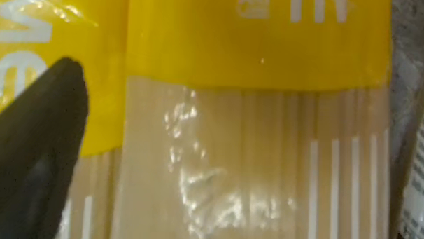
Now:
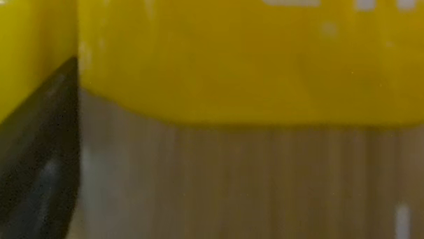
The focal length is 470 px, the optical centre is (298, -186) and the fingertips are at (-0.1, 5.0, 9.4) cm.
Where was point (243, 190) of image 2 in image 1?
[222, 129]
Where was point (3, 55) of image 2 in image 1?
[81, 53]
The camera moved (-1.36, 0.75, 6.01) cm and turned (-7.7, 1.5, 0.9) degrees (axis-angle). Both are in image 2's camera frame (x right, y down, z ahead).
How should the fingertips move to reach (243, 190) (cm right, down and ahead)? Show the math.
In image 1: (222, 129)
Lens distortion: small
Without the rotation = (222, 129) rotated by (7.7, -1.5, -0.9) degrees = (220, 47)
Shift in y = 47 - 190 = -143 px
Pixels from centre = 47 - (-186) = 233 px
Depth = (focal length × move down - pixels from centre × move ahead) / shift = (470 × 0.75 - 233 × 6.01) / (-143) = (352.5 - 1400.33) / (-143) = -1047.83 / (-143) = 7.3 cm
Right of the camera ≈ -0.8 cm
Down from the camera ≈ 5.5 cm
From the fingertips = (right, down, depth) - fingertips = (-0.8, 5.5, 7.3) - (-0.1, 5.0, 9.4) = (-0.7, 0.5, -2.1) cm
Between the fingers? yes
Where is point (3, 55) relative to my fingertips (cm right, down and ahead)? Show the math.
In image 1: (81, 53)
Lens distortion: small
Without the rotation = (81, 53) rotated by (7.7, -1.5, -0.9) degrees = (82, -16)
Shift in x = 82 - 3 = 79 px
Pixels from centre = 82 - 298 = -216 px
Depth = (focal length × move right - pixels from centre × move ahead) / shift = (470 × (-1.36) - (-216) × 6.01) / 79 = (-639.2 - (-1298.16)) / 79 = 658.96 / 79 = 8.3 cm
Right of the camera ≈ -5.2 cm
Down from the camera ≈ 4.0 cm
From the fingertips = (right, down, depth) - fingertips = (-5.2, 4.0, 8.3) - (-0.1, 5.0, 9.4) = (-5.1, -1.0, -1.1) cm
Between the fingers? no
